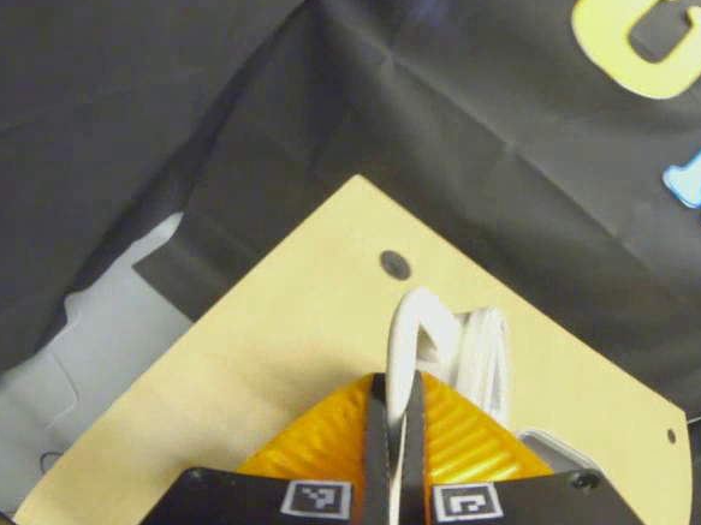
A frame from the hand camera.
What's the range from the camera to the point at <624, 174>? Round it. 68 cm
Is the separation between the point at <396, 57> and the camera under 190 cm? Yes or no? yes
How far is the point at <142, 28> from where the picture was taken? Round it. 49 cm
